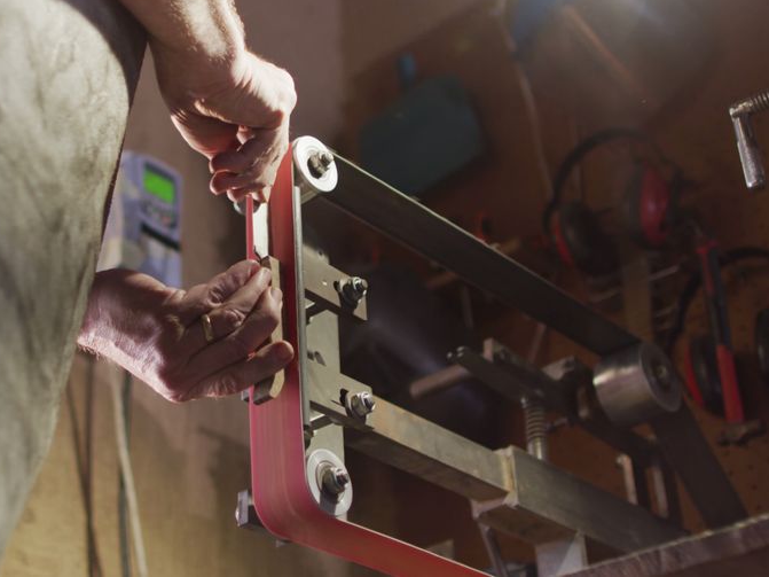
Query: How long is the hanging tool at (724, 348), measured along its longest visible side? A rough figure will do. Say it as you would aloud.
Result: twenty-five centimetres
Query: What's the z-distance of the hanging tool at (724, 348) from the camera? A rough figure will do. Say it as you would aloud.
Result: two hundred five centimetres
